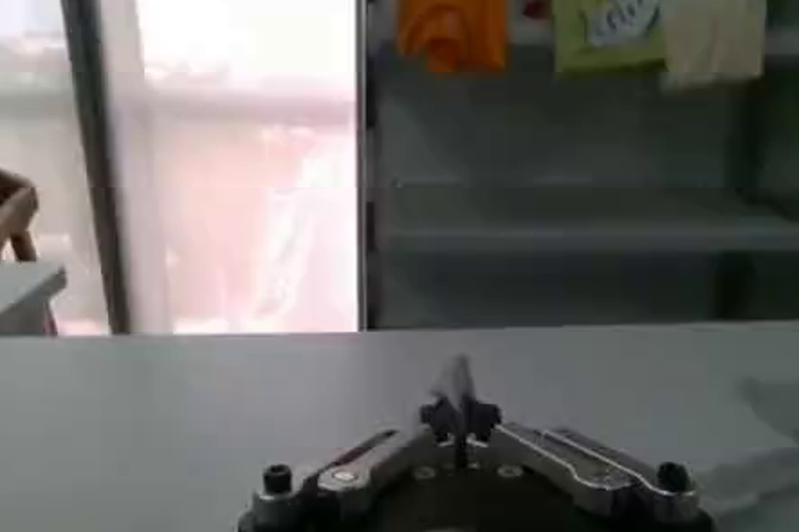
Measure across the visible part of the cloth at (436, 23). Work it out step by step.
Actual size ~ 17.2 cm
Edge pixels: (399, 23), (505, 23)
Size in the image = 505 - 399 = 106 px
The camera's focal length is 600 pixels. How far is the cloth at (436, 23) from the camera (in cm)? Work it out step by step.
Distance = focal length * actual size / size in the image = 600 * 17.2 / 106 = 97.4 cm
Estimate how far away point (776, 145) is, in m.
1.344
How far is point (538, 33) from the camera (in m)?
0.995
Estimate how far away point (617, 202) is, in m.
1.303
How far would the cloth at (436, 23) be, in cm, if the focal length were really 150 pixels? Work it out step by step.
Distance = focal length * actual size / size in the image = 150 * 17.2 / 106 = 24.3 cm
